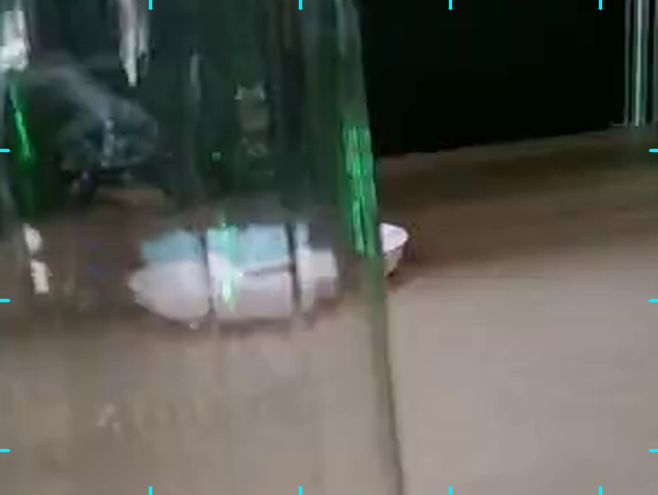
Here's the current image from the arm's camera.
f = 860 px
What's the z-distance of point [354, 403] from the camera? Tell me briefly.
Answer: Point [354, 403] lies at roughly 11.8 cm from the camera.
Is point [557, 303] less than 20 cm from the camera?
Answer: no
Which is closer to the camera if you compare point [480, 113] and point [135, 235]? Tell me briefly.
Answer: Point [480, 113] and point [135, 235] differ in depth, and the closer of them is point [135, 235].
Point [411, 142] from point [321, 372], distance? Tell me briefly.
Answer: The straight-line distance between point [411, 142] and point [321, 372] is 122.9 cm.
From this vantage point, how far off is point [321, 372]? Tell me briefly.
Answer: From where the picture was taken, point [321, 372] is about 11.3 cm away.
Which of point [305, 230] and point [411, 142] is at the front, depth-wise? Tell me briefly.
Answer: Of point [305, 230] and point [411, 142], the shallower in depth is point [305, 230].
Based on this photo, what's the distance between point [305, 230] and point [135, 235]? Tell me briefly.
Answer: Between point [305, 230] and point [135, 235], the distance is 2.2 cm.
